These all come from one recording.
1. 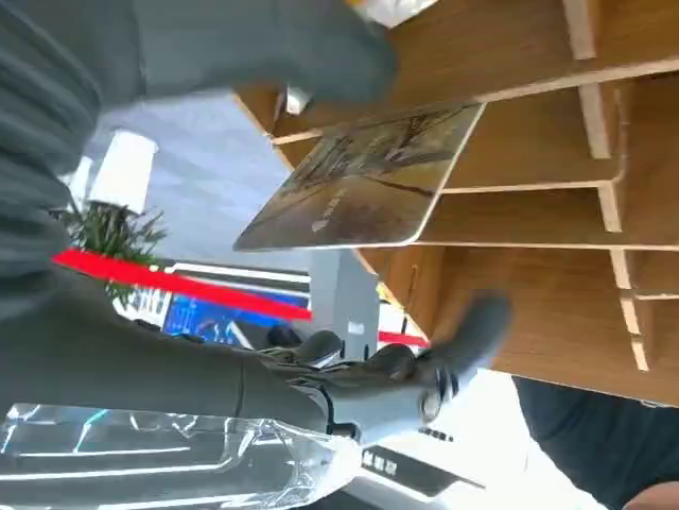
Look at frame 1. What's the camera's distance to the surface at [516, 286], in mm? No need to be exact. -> Seen from the camera, the surface at [516, 286] lies at a depth of 212 millimeters.
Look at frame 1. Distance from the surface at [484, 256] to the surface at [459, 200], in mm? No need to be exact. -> The segment joining the surface at [459, 200] and the surface at [484, 256] has a length of 77 millimeters.
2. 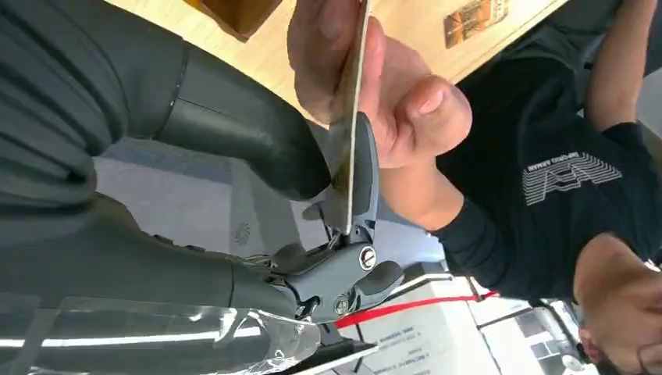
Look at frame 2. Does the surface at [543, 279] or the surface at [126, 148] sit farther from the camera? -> Of the surface at [543, 279] and the surface at [126, 148], the one with the larger depth is the surface at [126, 148].
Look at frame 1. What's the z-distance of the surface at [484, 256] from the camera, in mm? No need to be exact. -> As far as I can tell, the surface at [484, 256] is 228 millimeters from the camera.
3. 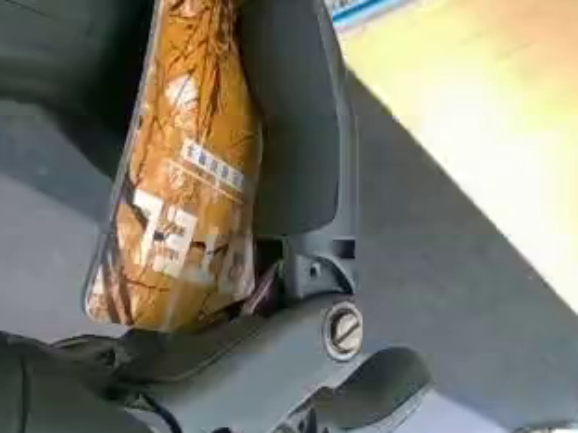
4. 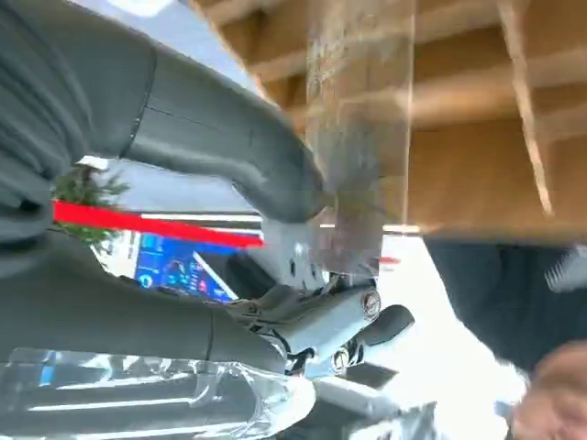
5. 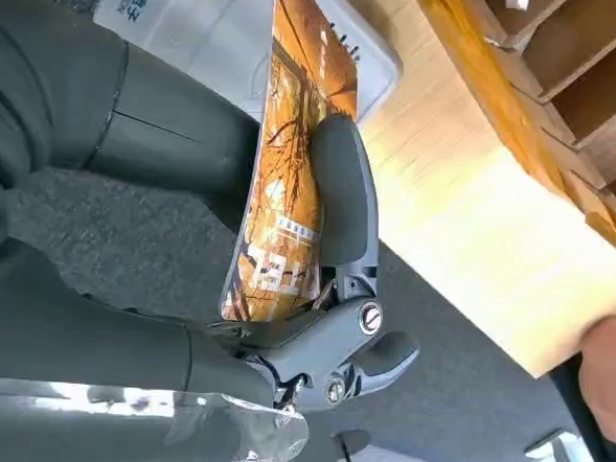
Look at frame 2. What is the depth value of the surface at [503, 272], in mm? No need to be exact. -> The distance from the camera to the surface at [503, 272] comes out to 645 millimeters.
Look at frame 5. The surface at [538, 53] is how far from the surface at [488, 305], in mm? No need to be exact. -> In the real scene, the surface at [488, 305] and the surface at [538, 53] are separated by 296 millimeters, point to point.
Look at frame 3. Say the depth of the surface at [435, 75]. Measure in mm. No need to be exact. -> Seen from the camera, the surface at [435, 75] lies at a depth of 286 millimeters.
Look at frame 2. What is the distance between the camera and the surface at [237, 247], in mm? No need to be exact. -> The distance from the camera to the surface at [237, 247] comes out to 1367 millimeters.
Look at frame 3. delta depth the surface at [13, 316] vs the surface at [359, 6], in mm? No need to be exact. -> The range offset of the surface at [13, 316] beyond the surface at [359, 6] is 2222 millimeters.
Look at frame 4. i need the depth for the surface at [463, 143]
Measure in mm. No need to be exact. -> The camera sees the surface at [463, 143] at a depth of 206 millimeters.
